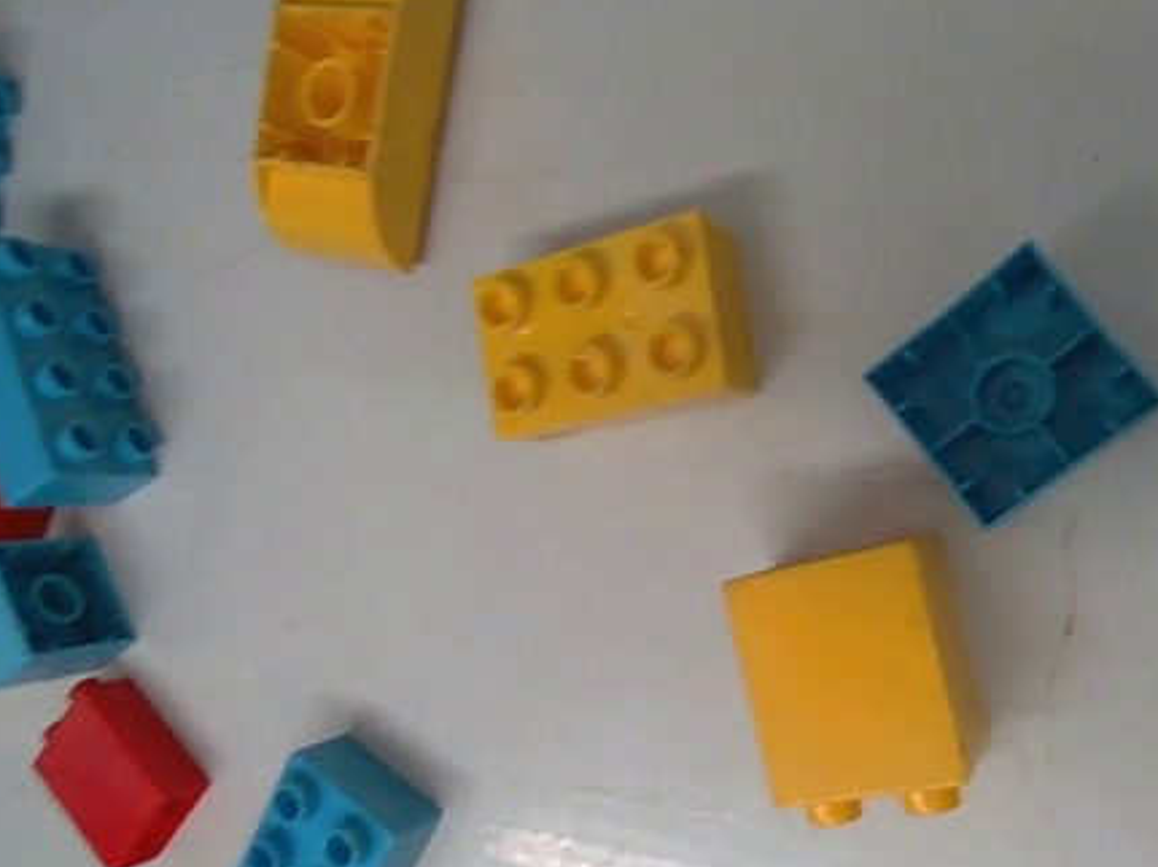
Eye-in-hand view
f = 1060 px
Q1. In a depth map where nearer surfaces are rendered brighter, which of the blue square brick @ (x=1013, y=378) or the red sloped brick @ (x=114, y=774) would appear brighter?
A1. the blue square brick

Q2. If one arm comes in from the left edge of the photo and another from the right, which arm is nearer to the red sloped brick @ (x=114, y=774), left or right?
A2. left

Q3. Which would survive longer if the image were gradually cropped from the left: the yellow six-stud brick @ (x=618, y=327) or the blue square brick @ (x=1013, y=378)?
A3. the blue square brick

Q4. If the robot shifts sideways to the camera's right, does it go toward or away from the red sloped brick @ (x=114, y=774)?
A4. away from

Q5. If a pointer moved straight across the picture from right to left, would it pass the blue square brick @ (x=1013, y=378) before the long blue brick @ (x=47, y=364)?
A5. yes

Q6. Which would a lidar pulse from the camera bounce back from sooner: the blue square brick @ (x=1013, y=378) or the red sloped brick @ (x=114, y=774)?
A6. the blue square brick

